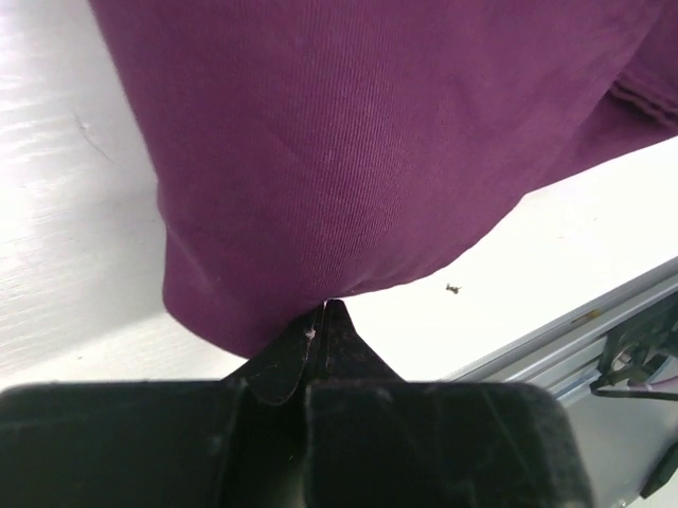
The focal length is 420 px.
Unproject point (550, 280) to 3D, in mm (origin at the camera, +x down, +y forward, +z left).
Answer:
(14, 274, -138)

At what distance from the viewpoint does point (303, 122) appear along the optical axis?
0.112 m

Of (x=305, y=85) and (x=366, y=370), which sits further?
(x=305, y=85)

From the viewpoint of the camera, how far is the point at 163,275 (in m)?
0.146

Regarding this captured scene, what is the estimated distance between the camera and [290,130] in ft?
0.370

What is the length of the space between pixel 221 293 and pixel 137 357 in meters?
0.049

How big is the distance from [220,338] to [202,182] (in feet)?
0.179

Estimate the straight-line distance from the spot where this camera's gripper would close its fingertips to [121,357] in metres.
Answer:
0.079

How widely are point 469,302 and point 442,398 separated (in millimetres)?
220

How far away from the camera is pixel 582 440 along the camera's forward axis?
1.527 feet

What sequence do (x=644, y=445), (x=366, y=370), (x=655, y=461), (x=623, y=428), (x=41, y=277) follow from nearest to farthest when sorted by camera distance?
1. (x=366, y=370)
2. (x=41, y=277)
3. (x=623, y=428)
4. (x=644, y=445)
5. (x=655, y=461)

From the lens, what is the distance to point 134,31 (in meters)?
0.099

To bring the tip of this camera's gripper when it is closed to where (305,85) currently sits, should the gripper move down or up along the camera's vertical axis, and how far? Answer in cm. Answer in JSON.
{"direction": "up", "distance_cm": 6.2}

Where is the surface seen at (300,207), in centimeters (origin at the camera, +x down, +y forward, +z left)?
(-1.5, 12.2, 1.2)

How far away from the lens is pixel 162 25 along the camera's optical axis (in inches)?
3.89

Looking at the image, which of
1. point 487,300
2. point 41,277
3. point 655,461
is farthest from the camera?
point 655,461

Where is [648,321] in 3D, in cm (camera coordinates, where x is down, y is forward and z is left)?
(5.7, 37.9, -28.4)

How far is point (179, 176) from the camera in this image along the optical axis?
0.392 feet

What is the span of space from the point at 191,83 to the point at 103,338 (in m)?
0.095

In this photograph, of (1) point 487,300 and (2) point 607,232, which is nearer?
(1) point 487,300

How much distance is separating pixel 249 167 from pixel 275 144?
0.010 metres

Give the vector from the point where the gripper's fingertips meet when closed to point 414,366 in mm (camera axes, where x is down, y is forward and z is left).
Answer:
(47, 97, -49)

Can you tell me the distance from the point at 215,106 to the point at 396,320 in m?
0.145

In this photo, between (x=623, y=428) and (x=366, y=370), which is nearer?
(x=366, y=370)

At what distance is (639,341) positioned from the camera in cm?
38.3

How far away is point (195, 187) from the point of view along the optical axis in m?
0.121

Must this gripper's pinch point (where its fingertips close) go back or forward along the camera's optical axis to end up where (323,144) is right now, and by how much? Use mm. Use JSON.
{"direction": "back", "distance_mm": 34}
